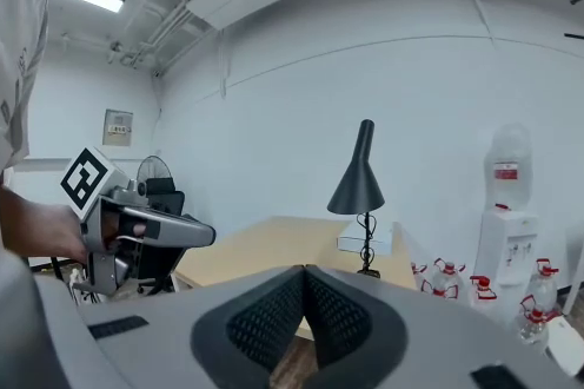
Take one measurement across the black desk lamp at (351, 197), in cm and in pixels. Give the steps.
Physical span ≈ 12.6 cm
Edges: (333, 196), (384, 199)
Apparent span = sqrt((384 - 333)^2 + (199 - 196)^2) = 51 px
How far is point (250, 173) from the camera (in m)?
1.68
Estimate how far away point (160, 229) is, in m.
0.14
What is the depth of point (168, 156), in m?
2.35
